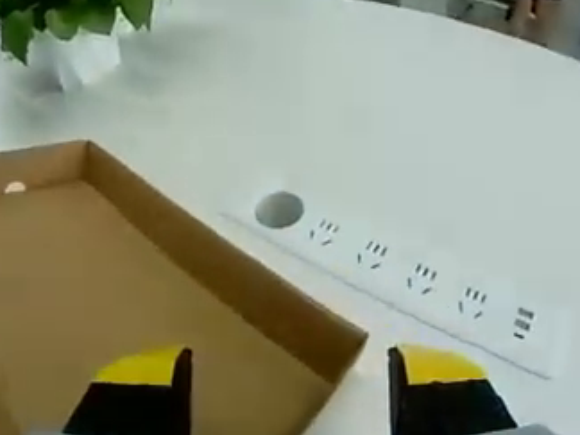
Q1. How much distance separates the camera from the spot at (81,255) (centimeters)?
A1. 23.6 cm

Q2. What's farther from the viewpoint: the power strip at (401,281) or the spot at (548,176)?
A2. the spot at (548,176)

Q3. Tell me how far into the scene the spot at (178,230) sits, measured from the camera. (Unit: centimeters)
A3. 25.4 cm

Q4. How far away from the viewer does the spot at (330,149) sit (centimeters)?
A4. 36.3 cm

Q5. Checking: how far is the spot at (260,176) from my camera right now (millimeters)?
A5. 345 mm

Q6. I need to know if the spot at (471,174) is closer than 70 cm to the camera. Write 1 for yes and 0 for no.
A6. 1

